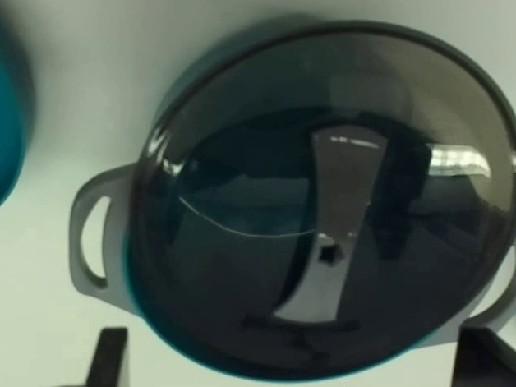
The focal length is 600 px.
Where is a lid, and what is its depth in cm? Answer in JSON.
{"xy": [329, 172], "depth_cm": 16.9}
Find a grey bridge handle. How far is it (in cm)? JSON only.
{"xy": [111, 185], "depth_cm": 17.8}
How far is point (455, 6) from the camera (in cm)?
21.5
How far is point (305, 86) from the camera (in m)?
0.159
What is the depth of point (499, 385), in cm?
13.6
